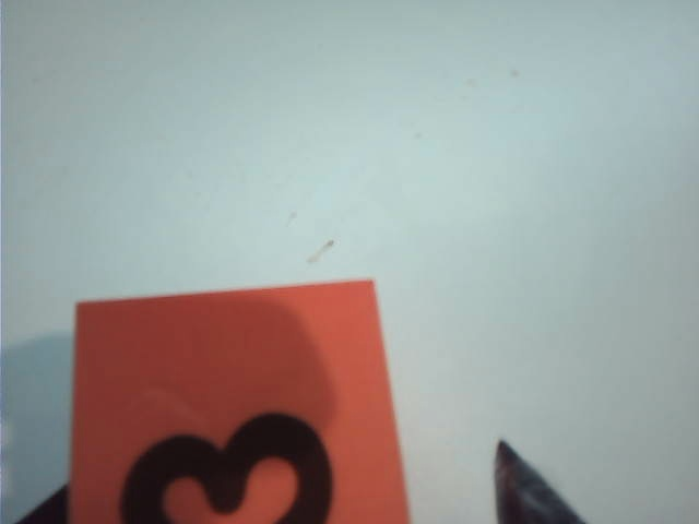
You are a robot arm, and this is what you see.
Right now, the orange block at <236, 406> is 2.4 centimetres from the gripper tips.
